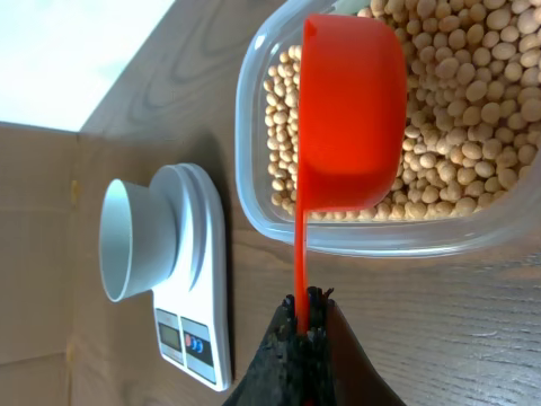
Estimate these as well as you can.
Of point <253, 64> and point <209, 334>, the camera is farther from point <209, 334>.
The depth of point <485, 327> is 7in.
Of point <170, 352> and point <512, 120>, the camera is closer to point <512, 120>.
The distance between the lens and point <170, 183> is 15in.
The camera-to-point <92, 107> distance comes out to 36in.
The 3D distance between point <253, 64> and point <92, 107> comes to 33in.
